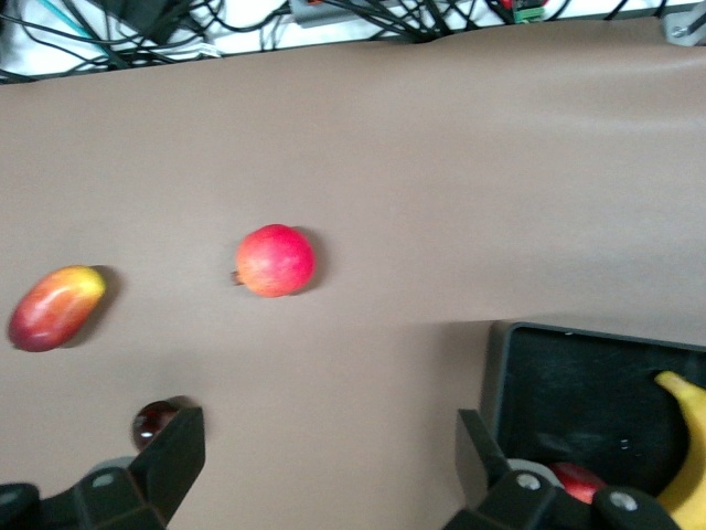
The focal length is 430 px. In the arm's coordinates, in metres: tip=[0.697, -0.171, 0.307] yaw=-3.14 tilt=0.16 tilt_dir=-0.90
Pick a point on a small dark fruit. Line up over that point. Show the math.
Small dark fruit: pixel (154, 420)
Going straight down, the gripper lands at: (376, 336)
Gap right in the image ≈ -0.233 m
Gap up in the image ≈ -0.083 m
Image right, in the arm's axes = (cos(yaw), sin(yaw)) = (cos(-3.14), sin(-3.14)) = (-1.000, -0.002)
Image up, in the arm's axes = (-sin(yaw), cos(yaw)) = (0.002, -1.000)
Move = gap right × image right + gap up × image up = -0.233 × (-1.000, -0.002) + (-0.083) × (0.002, -1.000) = (0.233, 0.083) m
Goal = tip + move = (0.697, -0.171) + (0.233, 0.083) = (0.930, -0.088) m
Distance to move = √(0.233² + 0.083²) = 0.247 m
Already lined up (within 0.02 m)? 0.247 ≥ 0.02, so no
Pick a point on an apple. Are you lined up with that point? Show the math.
Apple: pixel (579, 480)
Going straight down, the gripper lands at: (376, 336)
Gap right in the image ≈ 0.192 m
Gap up in the image ≈ -0.131 m
Image right, in the arm's axes = (cos(yaw), sin(yaw)) = (cos(-3.14), sin(-3.14)) = (-1.000, -0.002)
Image up, in the arm's axes = (-sin(yaw), cos(yaw)) = (0.002, -1.000)
Move = gap right × image right + gap up × image up = 0.192 × (-1.000, -0.002) + (-0.131) × (0.002, -1.000) = (-0.192, 0.131) m
Goal = tip + move = (0.697, -0.171) + (-0.192, 0.131) = (0.505, -0.040) m
Distance to move = √((-0.192)² + 0.131²) = 0.232 m
Lined up (within 0.02 m)? 0.232 ≥ 0.02, so no
